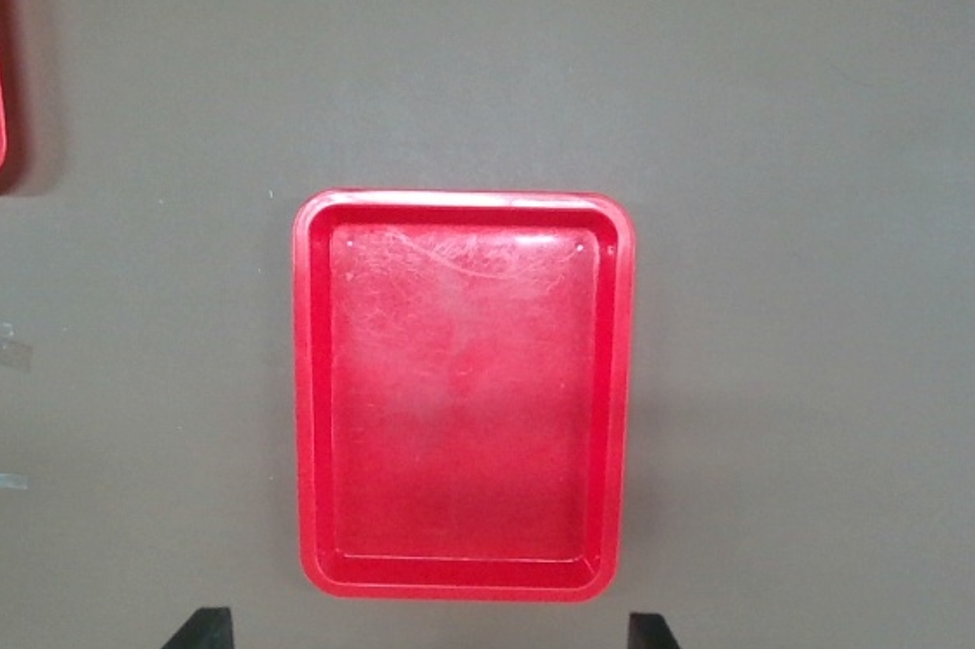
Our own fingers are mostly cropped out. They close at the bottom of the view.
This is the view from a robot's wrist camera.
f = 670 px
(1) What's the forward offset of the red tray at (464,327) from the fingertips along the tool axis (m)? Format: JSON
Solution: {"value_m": 0.403}
